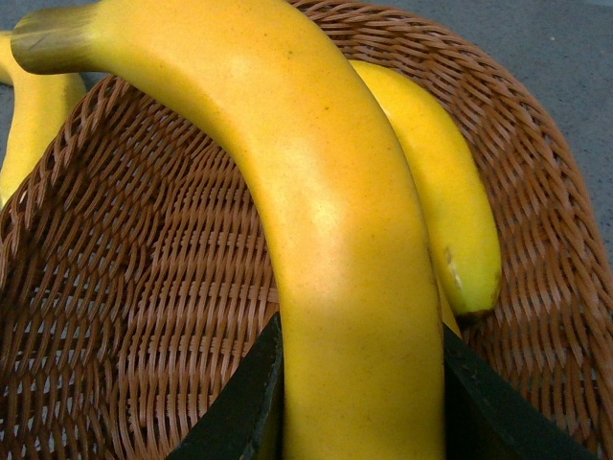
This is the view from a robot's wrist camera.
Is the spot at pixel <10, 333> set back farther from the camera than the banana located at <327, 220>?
Yes

